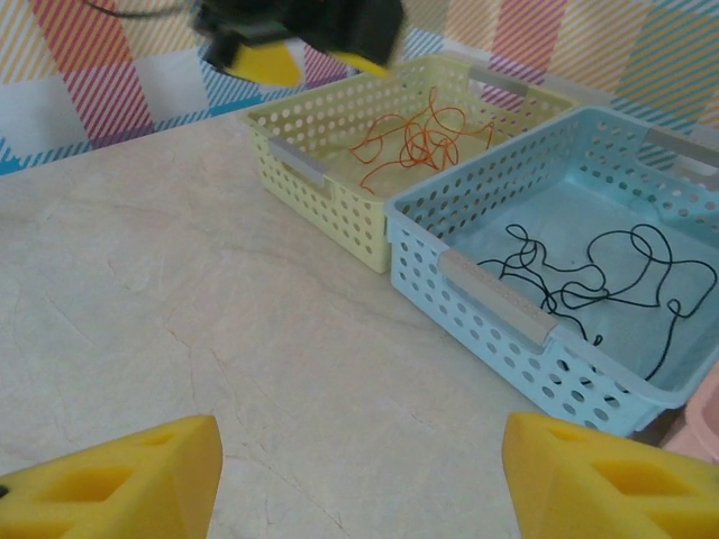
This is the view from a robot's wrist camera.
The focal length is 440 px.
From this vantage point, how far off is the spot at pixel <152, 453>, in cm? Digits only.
7
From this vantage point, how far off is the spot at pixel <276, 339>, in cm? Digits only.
33
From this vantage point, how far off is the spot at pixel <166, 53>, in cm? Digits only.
59
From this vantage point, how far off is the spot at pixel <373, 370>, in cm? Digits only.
31
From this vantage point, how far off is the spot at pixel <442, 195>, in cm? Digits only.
35
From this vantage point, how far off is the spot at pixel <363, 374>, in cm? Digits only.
31
